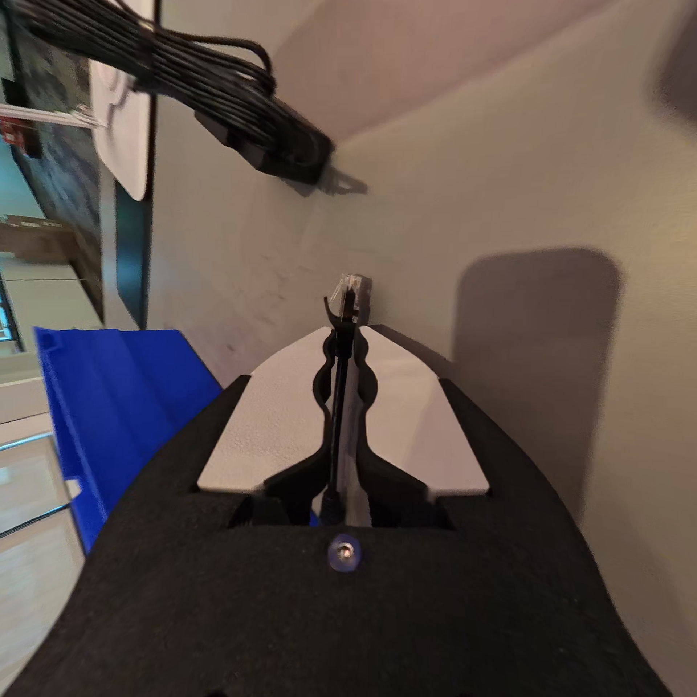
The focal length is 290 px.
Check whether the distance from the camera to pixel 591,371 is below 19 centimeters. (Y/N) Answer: Y
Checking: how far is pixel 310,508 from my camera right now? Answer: 18.9 centimeters
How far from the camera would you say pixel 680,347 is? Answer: 8.2 centimeters
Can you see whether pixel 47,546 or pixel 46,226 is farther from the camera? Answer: Pixel 46,226
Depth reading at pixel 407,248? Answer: 12.9 centimeters
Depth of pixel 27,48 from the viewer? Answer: 375.6 centimeters
